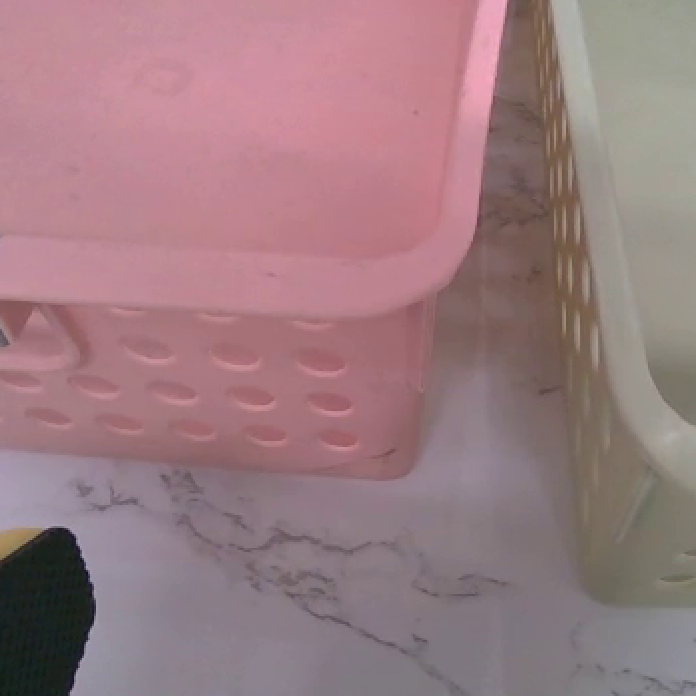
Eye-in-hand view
Query: If the goal is clearance from the pink basket near [189, 75], is the correct sideways move for the gripper right or left?
Result: right
Query: which way vertically in the image should the gripper go to move toward the pink basket near [189, 75], down or up?
Result: up
